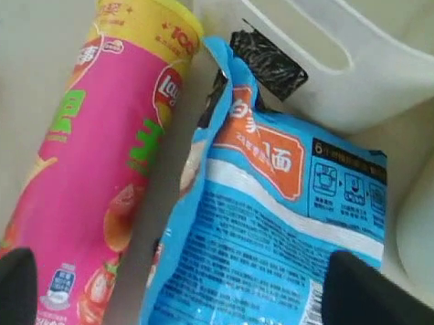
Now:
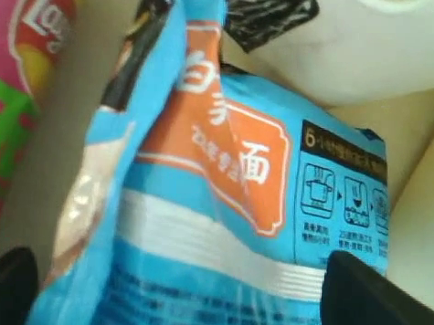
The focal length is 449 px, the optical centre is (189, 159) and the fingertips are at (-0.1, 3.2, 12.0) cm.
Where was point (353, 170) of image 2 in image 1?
[352, 169]
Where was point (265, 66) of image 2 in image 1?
[292, 108]
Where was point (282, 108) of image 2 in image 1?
[298, 130]
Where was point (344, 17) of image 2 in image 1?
[319, 79]
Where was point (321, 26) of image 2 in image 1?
[311, 83]
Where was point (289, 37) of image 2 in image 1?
[299, 91]
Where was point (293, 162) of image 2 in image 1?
[307, 162]
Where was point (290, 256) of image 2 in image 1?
[305, 212]
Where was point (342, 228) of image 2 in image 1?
[342, 203]
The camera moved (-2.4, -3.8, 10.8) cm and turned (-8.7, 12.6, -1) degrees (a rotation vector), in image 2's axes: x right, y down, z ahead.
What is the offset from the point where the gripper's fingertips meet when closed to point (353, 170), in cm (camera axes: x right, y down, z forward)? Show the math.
Same point in image 1: (352, 169)
Lens distortion: small
Without the rotation = (352, 169) rotated by (8.7, -12.6, 1) degrees = (248, 103)
Shift in x = 248 - 353 = -105 px
Pixels from centre = 248 - 189 = 59 px
Depth = (focal length * move right - pixels from centre * move ahead) / shift = (449 * (-2.4) - 59 * 10.8) / (-105) = (-1077.6 - 637.2) / (-105) = -1714.8 / (-105) = 16.3 cm
Right of the camera = (x - centre x) * depth / focal length = (353 - 189) * 16.3 / 449 = 6.0 cm
Down from the camera = (y - centre y) * depth / focal length = (170 - 159) * 16.3 / 449 = 0.4 cm
From the fingertips = (right, down, depth) - fingertips = (6.0, 0.4, 16.3) - (-0.1, 3.2, 12.0) = (6.1, -2.8, 4.3) cm
Between the fingers? no
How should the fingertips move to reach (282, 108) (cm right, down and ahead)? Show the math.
Same point in image 1: (298, 130)
Lens distortion: small
Without the rotation = (298, 130) rotated by (8.7, -12.6, 1) degrees = (199, 63)
Shift in x = 199 - 282 = -83 px
Pixels from centre = 199 - 189 = 10 px
Depth = (focal length * move right - pixels from centre * move ahead) / shift = (449 * (-2.4) - 10 * 10.8) / (-83) = (-1077.6 - 108) / (-83) = -1185.6 / (-83) = 14.3 cm
Right of the camera = (x - centre x) * depth / focal length = (282 - 189) * 14.3 / 449 = 3.0 cm
Down from the camera = (y - centre y) * depth / focal length = (108 - 159) * 14.3 / 449 = -1.6 cm
From the fingertips = (right, down, depth) - fingertips = (3.0, -1.6, 14.3) - (-0.1, 3.2, 12.0) = (3.1, -4.8, 2.3) cm
Between the fingers? no
